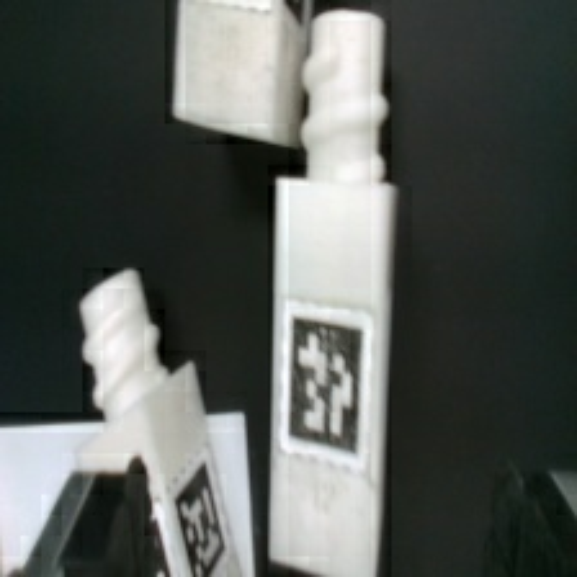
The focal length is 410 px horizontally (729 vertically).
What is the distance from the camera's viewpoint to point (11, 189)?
0.568 feet

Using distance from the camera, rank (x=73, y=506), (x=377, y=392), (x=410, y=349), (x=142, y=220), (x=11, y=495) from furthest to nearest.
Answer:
1. (x=11, y=495)
2. (x=142, y=220)
3. (x=410, y=349)
4. (x=377, y=392)
5. (x=73, y=506)

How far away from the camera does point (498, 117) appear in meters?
0.124

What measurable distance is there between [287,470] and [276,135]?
0.054 m

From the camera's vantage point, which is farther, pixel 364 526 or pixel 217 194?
pixel 217 194

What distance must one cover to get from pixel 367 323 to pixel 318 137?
0.032m

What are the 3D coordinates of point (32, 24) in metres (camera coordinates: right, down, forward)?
(-0.106, -0.059, 0.165)

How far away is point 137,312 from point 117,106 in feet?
0.162

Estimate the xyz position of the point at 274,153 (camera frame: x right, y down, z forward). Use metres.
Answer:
(-0.006, -0.026, 0.142)

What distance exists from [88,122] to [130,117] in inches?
0.74

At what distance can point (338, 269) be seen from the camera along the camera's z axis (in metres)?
0.109

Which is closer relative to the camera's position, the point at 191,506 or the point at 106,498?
the point at 106,498

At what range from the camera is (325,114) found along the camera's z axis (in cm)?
11.0

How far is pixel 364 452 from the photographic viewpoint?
0.362 ft

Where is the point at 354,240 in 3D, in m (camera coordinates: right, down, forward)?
(0.016, -0.006, 0.107)

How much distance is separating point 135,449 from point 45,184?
8.5 cm

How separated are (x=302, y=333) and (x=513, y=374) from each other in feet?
0.224

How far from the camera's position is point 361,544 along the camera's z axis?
112 millimetres

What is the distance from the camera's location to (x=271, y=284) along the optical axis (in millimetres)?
146

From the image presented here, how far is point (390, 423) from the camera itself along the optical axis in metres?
0.138

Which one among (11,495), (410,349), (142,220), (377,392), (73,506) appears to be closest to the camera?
(73,506)

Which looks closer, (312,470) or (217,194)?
(312,470)

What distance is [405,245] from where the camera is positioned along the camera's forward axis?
133 mm
